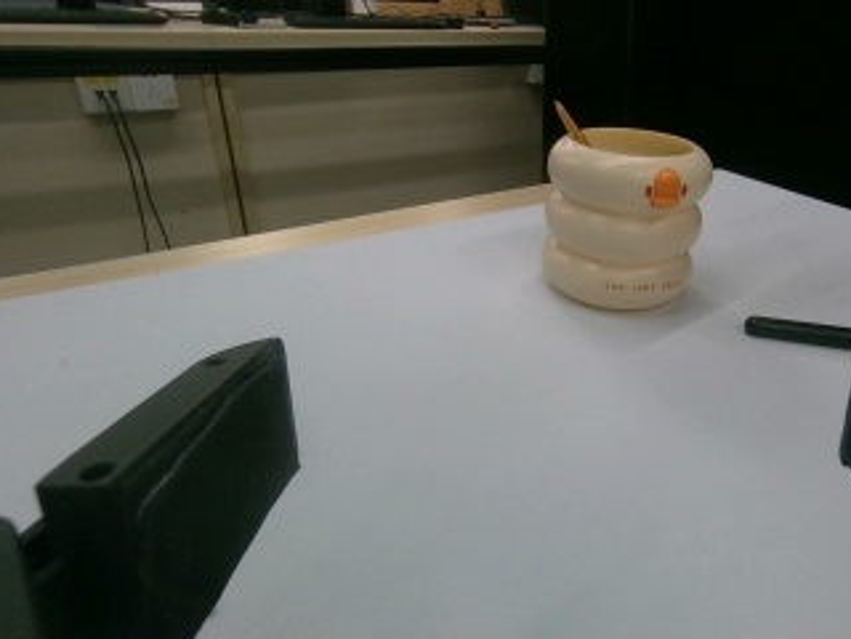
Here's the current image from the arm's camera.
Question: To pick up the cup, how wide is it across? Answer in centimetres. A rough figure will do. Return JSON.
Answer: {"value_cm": 10}

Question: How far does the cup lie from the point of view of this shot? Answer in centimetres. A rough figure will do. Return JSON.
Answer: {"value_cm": 33}

